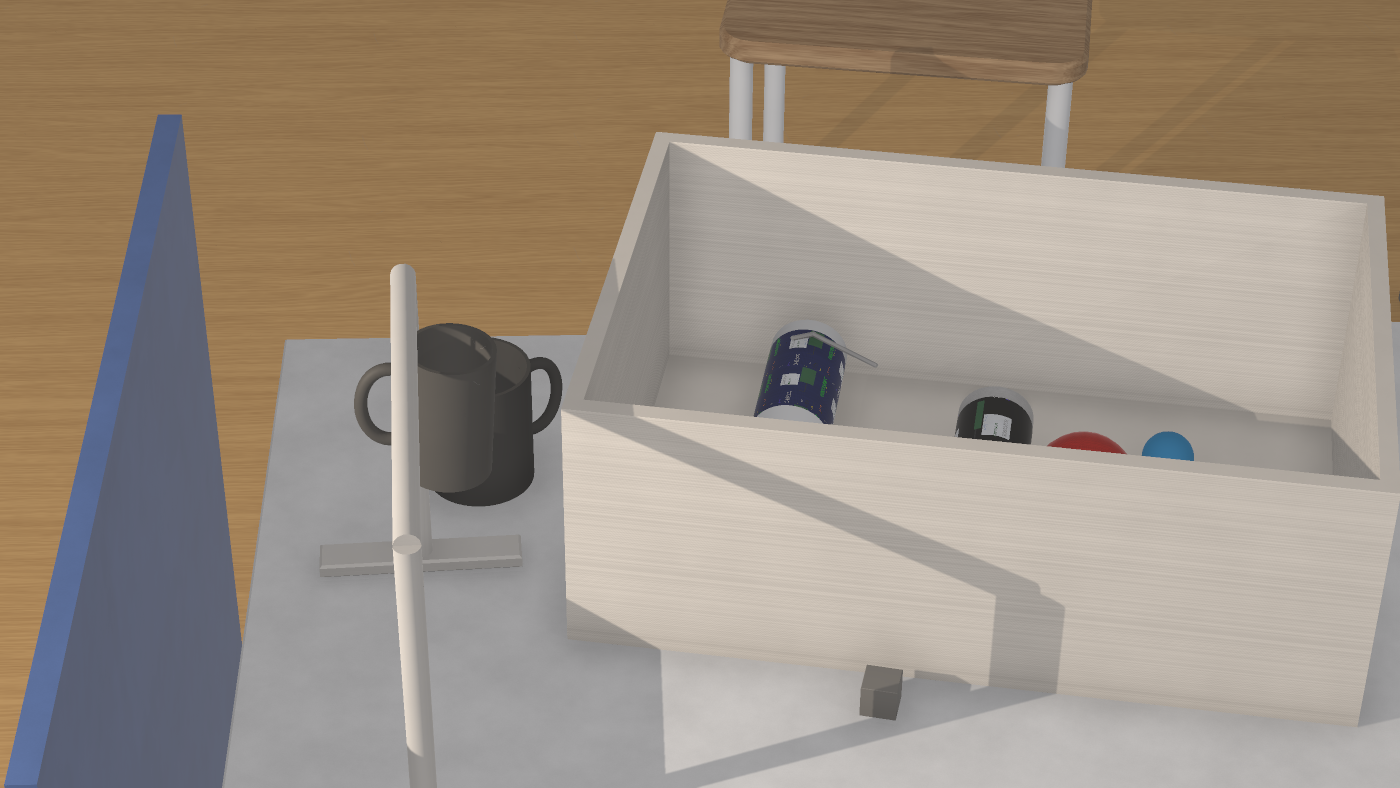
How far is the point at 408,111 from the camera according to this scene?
13.730 ft

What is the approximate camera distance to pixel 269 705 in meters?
2.161

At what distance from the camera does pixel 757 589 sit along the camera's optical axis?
2165mm

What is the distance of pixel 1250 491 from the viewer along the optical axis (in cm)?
204.0

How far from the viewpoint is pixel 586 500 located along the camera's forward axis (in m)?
2.142

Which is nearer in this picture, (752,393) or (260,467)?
(752,393)

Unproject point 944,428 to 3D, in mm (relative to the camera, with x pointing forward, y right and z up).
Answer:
(2445, 207, -29)

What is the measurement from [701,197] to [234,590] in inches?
24.96

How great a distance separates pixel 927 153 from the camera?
409.8cm

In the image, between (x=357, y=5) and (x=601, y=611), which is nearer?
(x=601, y=611)

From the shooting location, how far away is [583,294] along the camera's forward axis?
3.801 metres

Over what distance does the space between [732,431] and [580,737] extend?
0.258 m

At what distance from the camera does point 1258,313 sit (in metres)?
2.408

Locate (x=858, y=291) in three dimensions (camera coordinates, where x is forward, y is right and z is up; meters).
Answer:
(2.460, 0.135, 0.087)

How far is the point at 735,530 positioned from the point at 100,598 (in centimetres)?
46.4

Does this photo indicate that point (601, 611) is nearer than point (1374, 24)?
Yes

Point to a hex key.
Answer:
(835,346)

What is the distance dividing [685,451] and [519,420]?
267 mm
